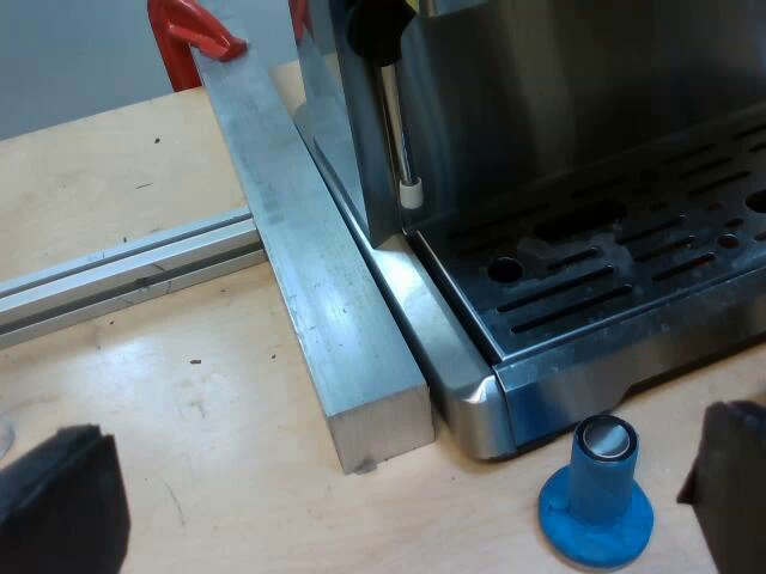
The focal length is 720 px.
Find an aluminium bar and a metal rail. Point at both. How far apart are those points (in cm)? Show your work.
Aluminium bar: at (304, 252), depth ≈ 42.3 cm
Metal rail: at (120, 268), depth ≈ 47.1 cm
Difference across the image ≈ 12.5 cm
Depth difference = 47.1 − 42.3 = 4.8 cm
Distance = √(difference across the image² + depth difference²) = √(12.5² + 4.8²) = 13.4 cm
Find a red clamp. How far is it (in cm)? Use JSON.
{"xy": [193, 29], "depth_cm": 62.6}
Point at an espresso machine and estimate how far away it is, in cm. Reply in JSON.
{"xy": [561, 130], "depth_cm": 41.3}
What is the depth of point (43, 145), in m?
0.649
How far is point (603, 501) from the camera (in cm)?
30.4
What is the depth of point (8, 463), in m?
0.407
